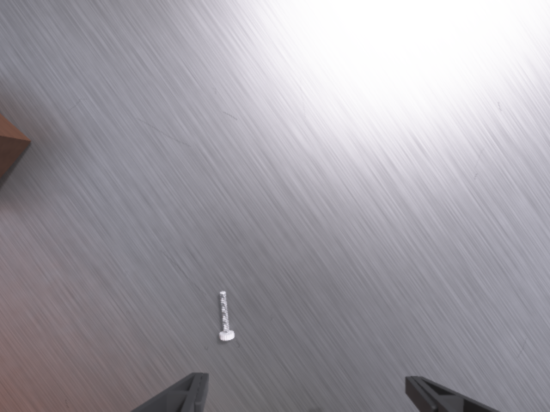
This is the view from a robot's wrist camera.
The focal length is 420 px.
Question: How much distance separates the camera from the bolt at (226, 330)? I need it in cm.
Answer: Around 20.5 cm.

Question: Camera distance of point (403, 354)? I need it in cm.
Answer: The depth is 21.5 cm.

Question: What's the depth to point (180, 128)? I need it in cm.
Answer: I'd say 20.3 cm.

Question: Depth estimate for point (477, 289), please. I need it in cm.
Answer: Roughly 21.4 cm from the viewpoint.

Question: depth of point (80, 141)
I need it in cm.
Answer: Point (80, 141) sits about 20.1 cm away.

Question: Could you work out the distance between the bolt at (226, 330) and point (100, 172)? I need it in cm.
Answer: Straight line: 10.0 cm.

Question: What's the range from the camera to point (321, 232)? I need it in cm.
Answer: Close to 20.9 cm.

